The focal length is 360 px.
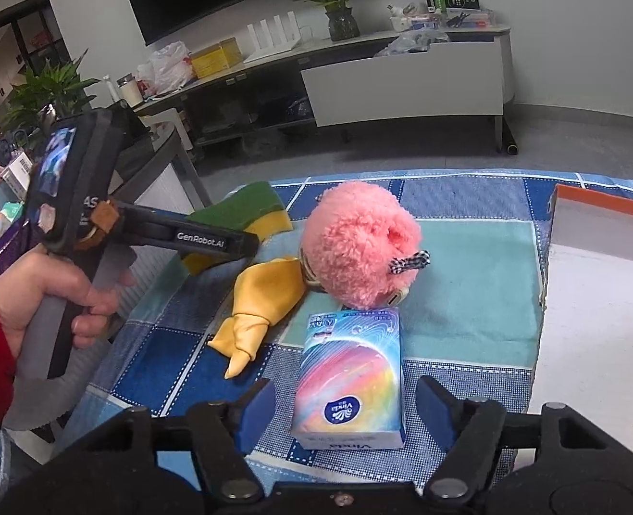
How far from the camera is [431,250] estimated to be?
258mm

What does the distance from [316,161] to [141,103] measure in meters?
0.902

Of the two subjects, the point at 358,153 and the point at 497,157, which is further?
the point at 358,153

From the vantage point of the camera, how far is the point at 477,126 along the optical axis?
1.266 meters

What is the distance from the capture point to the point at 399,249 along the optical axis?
7.76 inches

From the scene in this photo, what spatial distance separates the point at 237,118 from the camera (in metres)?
1.415

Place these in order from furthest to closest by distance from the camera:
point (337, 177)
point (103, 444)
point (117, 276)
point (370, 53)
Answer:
point (370, 53) → point (337, 177) → point (117, 276) → point (103, 444)

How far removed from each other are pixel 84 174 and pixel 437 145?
4.161 ft

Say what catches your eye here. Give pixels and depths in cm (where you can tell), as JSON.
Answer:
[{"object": "yellow satin cloth", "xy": [258, 308], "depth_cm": 22.4}, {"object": "small tissue pack", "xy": [352, 377]}, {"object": "pink fluffy plush", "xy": [361, 243], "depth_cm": 18.2}, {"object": "open white box", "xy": [630, 249], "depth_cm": 18.2}]

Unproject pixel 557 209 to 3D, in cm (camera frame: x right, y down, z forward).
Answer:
(16.2, -3.8, 20.5)

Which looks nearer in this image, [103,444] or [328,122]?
[103,444]

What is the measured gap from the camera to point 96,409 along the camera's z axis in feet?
0.747

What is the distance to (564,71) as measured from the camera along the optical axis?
3.506ft

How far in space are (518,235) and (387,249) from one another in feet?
0.418

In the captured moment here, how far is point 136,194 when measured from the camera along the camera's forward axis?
486 mm

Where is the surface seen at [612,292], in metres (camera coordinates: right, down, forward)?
(0.190, 0.017, 0.174)

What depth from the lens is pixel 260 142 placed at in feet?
4.922

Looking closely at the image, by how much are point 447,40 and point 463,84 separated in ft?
0.477
